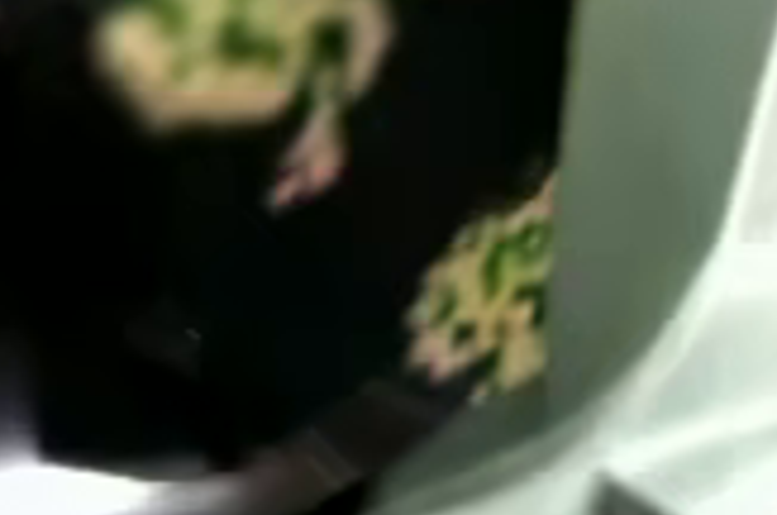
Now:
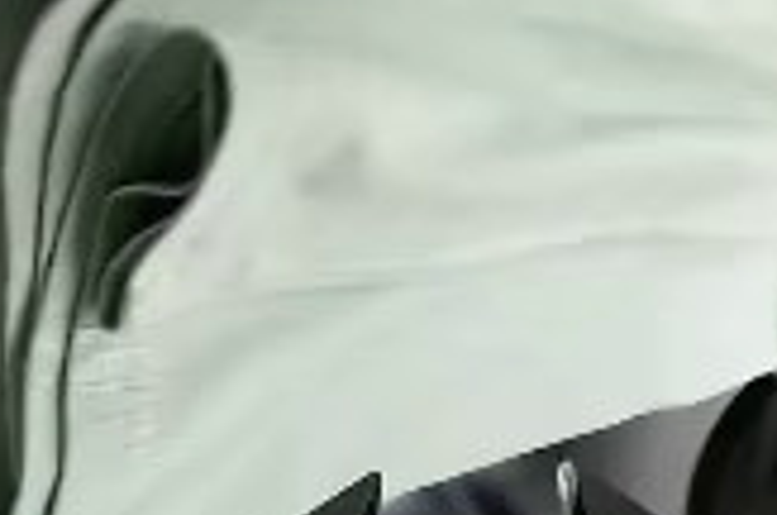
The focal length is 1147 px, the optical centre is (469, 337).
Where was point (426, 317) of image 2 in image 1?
out of view
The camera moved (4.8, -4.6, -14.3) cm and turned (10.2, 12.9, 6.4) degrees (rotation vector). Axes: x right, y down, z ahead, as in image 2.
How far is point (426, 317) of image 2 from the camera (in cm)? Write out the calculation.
In image 1: out of view, so can't triangulate
Depth ≈ 33.0 cm
